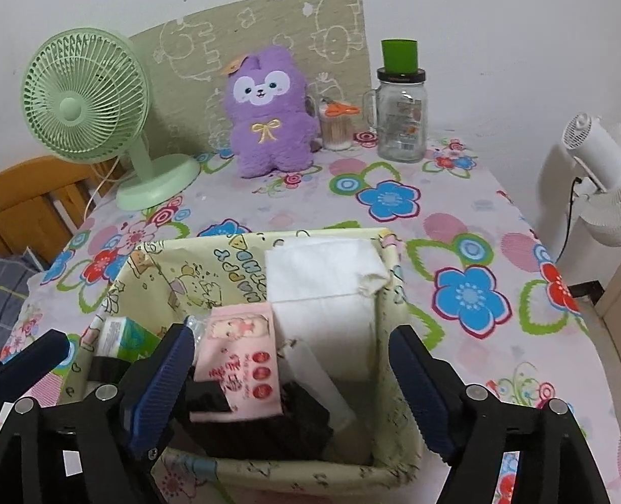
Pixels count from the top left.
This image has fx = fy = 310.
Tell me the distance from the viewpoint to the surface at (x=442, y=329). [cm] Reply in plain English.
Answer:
The distance from the camera to the surface at (x=442, y=329) is 25.0 cm.
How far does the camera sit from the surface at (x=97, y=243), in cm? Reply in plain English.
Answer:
The surface at (x=97, y=243) sits 41.8 cm from the camera.
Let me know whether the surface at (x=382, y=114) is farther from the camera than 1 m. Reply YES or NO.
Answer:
NO
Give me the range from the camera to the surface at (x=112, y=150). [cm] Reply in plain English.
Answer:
Measured from the camera, the surface at (x=112, y=150) is 38.5 cm away.
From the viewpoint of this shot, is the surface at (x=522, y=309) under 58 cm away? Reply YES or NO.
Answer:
YES
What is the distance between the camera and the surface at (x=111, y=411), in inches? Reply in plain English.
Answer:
The surface at (x=111, y=411) has a depth from the camera of 2.5 in.
